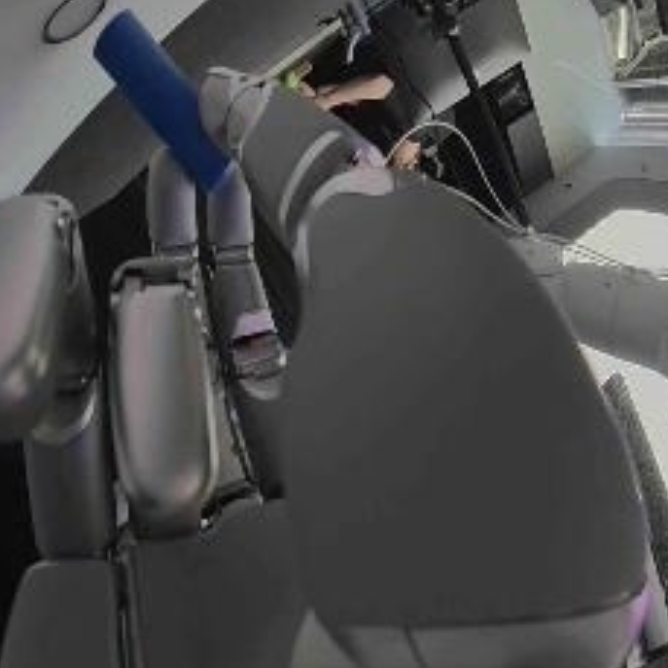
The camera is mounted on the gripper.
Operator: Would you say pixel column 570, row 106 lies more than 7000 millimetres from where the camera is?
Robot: No.
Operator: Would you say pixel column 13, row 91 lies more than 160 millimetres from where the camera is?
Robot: No.
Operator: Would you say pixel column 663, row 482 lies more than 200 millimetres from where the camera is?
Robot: Yes.
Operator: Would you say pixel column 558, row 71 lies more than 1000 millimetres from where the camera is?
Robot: Yes.
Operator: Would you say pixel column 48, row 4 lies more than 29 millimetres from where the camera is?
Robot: Yes.
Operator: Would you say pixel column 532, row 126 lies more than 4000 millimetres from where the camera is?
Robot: No.
